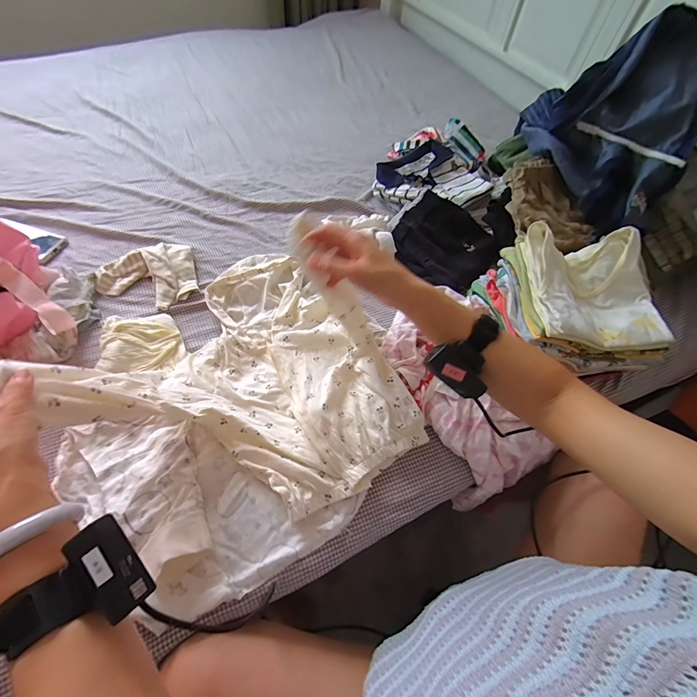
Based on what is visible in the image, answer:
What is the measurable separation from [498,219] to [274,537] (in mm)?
720

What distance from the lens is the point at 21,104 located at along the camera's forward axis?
0.972 metres

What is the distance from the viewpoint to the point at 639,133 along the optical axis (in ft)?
2.053

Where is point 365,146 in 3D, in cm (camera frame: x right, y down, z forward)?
(4.6, -55.2, 96.7)

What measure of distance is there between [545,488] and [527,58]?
1171mm

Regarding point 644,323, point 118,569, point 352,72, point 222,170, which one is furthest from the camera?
point 352,72

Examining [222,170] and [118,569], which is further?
[222,170]

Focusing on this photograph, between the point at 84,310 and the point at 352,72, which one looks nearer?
the point at 84,310

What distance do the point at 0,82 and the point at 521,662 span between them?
168.6cm

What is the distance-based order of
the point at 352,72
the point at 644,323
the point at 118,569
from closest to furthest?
the point at 118,569, the point at 644,323, the point at 352,72

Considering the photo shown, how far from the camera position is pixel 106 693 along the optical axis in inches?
9.30

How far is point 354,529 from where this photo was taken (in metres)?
0.495

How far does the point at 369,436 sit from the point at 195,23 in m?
2.292

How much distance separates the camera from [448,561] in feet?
2.781

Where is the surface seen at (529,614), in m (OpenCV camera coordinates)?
(0.156, 0.230, 0.305)

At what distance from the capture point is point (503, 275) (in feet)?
2.092

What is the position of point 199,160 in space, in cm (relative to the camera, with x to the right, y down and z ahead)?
(-38.1, -48.1, 90.5)

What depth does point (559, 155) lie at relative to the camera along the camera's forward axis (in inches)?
26.79

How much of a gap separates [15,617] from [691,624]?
17.34 inches

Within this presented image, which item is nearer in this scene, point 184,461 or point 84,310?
point 184,461

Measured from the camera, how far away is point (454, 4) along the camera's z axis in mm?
1165

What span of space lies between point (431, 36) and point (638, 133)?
1.037 metres

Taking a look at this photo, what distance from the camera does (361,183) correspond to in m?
0.889
